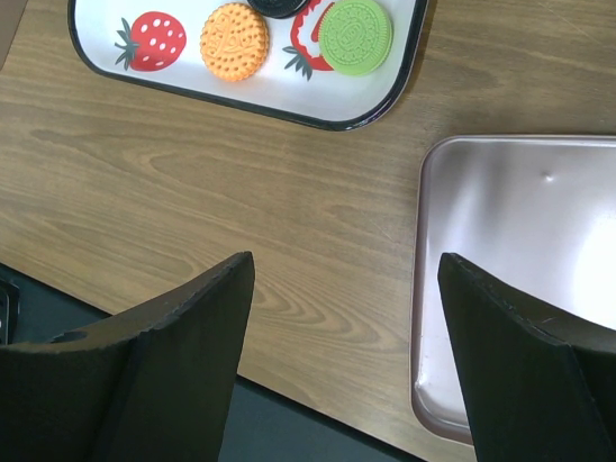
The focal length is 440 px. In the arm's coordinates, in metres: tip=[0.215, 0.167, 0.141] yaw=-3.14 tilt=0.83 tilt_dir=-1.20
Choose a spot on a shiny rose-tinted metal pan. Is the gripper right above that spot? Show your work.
Shiny rose-tinted metal pan: pixel (567, 248)
Spot straight below the gripper: (422, 197)
Error right in the image ≈ 0.080 m
Error up in the image ≈ -0.025 m
Image right, in the arm's axes = (cos(yaw), sin(yaw)) = (cos(-3.14), sin(-3.14)) = (-1.000, -0.002)
Image up, in the arm's axes = (-sin(yaw), cos(yaw)) = (0.002, -1.000)
Move = error right × image right + error up × image up = 0.080 × (-1.000, -0.002) + (-0.025) × (0.002, -1.000) = (-0.080, 0.025) m
Goal = tip + move = (0.215, 0.167) + (-0.080, 0.025) = (0.135, 0.192) m
Length of the move = √((-0.080)² + 0.025²) = 0.084 m
Lined up (within 0.02 m)? 0.084 ≥ 0.02, so no
